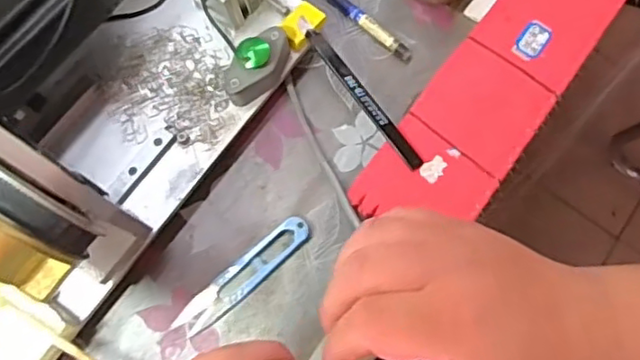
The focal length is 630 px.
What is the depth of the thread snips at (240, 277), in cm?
43.0
